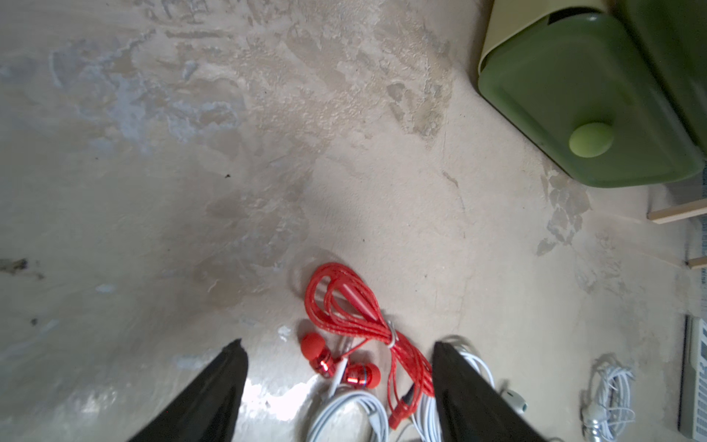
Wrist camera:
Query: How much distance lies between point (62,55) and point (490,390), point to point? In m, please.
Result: The distance is about 0.182 meters.
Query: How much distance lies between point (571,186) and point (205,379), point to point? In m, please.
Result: The distance is about 0.341 meters.
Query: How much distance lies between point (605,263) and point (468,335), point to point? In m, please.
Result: The distance is about 0.236 meters.
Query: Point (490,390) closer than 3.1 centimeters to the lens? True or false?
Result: false
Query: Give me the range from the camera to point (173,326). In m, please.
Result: Roughly 0.103 meters from the viewpoint.
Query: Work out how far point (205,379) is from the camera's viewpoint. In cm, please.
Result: Roughly 7.3 centimeters from the viewpoint.
